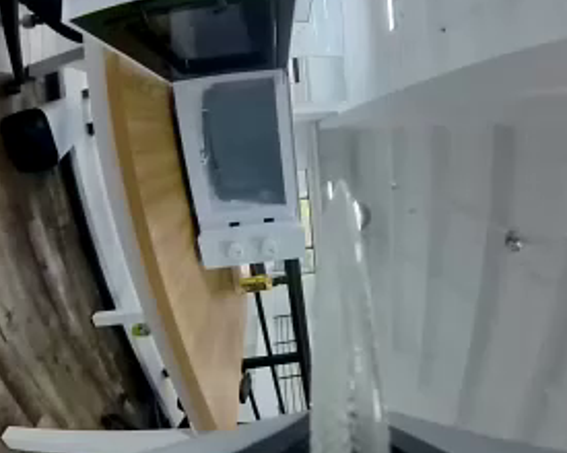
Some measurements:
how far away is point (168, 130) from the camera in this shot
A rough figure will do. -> Its depth is about 25 inches.
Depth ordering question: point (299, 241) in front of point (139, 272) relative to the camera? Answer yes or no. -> No
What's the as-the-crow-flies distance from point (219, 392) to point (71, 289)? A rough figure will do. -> Approximately 38 inches.
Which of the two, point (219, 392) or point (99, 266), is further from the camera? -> Farther: point (99, 266)
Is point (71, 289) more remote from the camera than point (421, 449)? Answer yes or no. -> Yes
